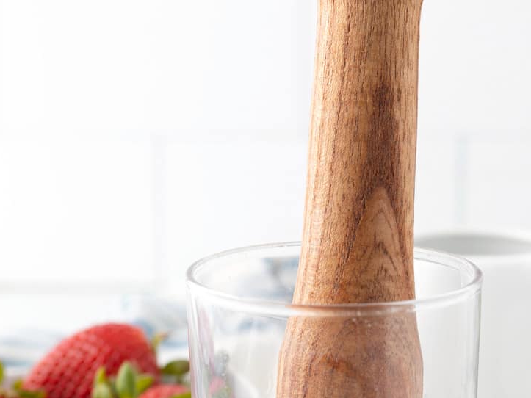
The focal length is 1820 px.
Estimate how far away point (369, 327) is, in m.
0.428
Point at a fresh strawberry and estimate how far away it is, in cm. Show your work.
Position in the image: (86, 364)
Edges: (35, 388), (142, 333)
Apparent span = √((142 − 35)² + (388 − 333)²) = 120 px
True span ≈ 4.1 cm
Distance = focal length × true span / apparent span = 1820 × 4.1 / 120 = 62.2 cm
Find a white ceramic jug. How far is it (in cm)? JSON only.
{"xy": [527, 390], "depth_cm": 62.3}
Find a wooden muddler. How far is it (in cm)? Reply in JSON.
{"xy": [352, 268], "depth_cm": 44.4}
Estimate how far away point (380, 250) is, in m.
0.444
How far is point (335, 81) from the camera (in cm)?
44.0
